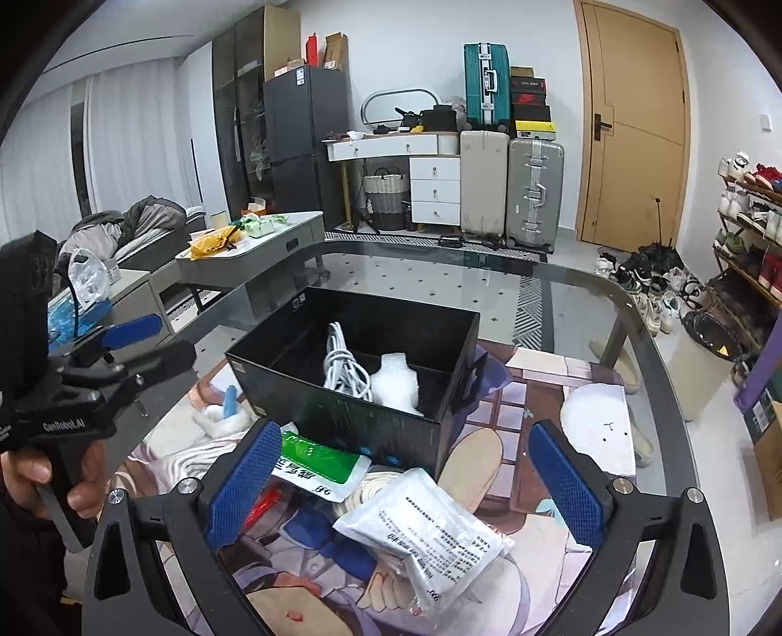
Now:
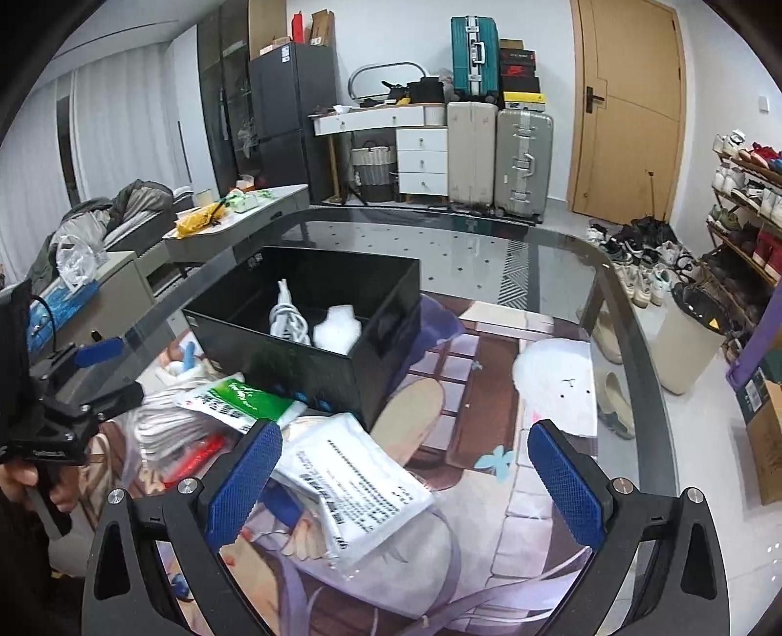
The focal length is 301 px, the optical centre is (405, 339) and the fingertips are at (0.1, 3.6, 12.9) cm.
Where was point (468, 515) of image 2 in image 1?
[533, 555]
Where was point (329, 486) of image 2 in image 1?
[413, 543]
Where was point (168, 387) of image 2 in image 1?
[214, 437]
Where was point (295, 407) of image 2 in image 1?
[362, 462]
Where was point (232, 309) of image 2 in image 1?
[276, 352]
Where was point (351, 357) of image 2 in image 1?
[438, 421]
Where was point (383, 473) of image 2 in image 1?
[461, 525]
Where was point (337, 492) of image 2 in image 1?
[422, 548]
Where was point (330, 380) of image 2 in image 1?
[403, 438]
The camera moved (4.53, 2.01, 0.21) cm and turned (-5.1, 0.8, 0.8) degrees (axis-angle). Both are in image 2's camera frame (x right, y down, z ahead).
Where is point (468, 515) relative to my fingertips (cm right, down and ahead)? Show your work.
Same point in image 1: (533, 555)
Lens distortion: too large to triangulate
Depth by eye ~ 15.5 cm
Right of the camera ~ 3.8 cm
Down from the camera ~ 10.6 cm
Offset = (right, down, depth) - fingertips = (3.8, 10.6, 15.5) - (0.1, 3.6, 12.9) = (3.7, 7.0, 2.6) cm
Between the fingers? no
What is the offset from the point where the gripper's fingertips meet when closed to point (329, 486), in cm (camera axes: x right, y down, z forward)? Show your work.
Same point in image 1: (413, 543)
Lens distortion: too large to triangulate
Depth by eye ~ 14.4 cm
Right of the camera ~ -4.1 cm
Down from the camera ~ 7.9 cm
Offset = (right, down, depth) - fingertips = (-4.1, 7.9, 14.4) - (0.1, 3.6, 12.9) = (-4.2, 4.3, 1.5) cm
Between the fingers? no
